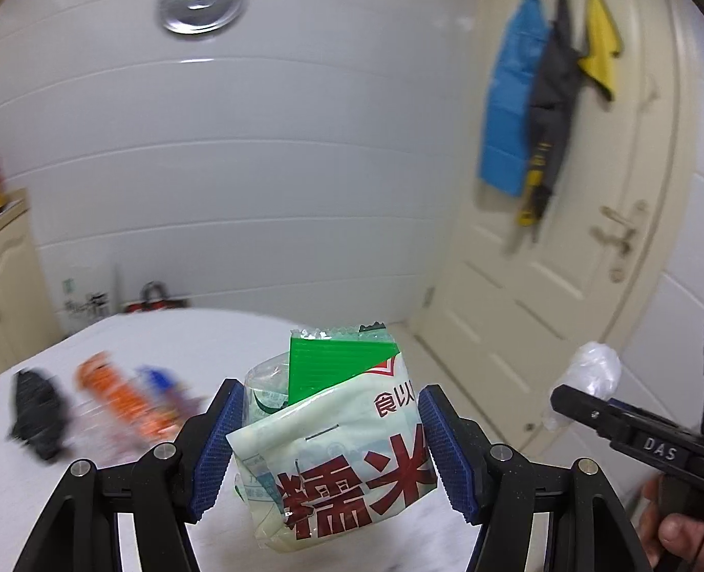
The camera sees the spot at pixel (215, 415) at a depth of 8.0 cm.
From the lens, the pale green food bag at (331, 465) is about 8.3 cm away.
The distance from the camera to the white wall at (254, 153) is 84.3 cm.
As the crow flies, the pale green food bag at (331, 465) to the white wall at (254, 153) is 91.9 cm.
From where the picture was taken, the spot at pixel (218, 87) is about 74.2 cm away.
